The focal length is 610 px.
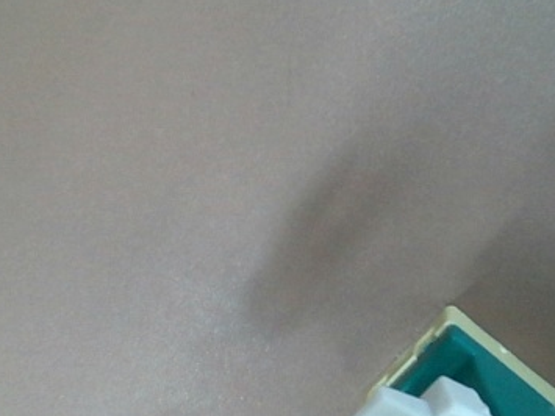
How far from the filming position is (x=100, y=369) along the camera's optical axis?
0.738 feet

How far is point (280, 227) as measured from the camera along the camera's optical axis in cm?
19.7

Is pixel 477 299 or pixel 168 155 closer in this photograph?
pixel 477 299

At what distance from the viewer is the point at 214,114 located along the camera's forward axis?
0.197 m

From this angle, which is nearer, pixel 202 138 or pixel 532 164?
pixel 532 164

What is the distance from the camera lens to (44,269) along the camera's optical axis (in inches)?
8.87

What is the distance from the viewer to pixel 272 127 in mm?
193

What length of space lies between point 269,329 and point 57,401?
0.098 m

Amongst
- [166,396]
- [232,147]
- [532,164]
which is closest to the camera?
[532,164]

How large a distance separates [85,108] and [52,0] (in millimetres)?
37

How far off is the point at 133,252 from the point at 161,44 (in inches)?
2.80

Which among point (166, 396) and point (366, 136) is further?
point (166, 396)

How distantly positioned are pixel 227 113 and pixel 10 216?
3.78 inches

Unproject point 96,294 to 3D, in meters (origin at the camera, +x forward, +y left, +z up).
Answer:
(0.220, 0.067, -0.032)

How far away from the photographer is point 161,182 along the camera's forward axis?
0.206m

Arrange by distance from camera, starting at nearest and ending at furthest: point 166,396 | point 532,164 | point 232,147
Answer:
point 532,164, point 232,147, point 166,396

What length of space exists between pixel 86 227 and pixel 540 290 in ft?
0.499

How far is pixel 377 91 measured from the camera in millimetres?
183

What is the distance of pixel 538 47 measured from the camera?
0.169m

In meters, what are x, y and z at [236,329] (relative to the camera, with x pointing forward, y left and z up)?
(0.207, 0.014, -0.042)

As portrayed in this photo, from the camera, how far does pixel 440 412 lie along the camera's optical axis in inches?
5.53

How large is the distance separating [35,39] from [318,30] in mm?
100

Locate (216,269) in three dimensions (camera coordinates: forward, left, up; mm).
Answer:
(205, 21, -21)
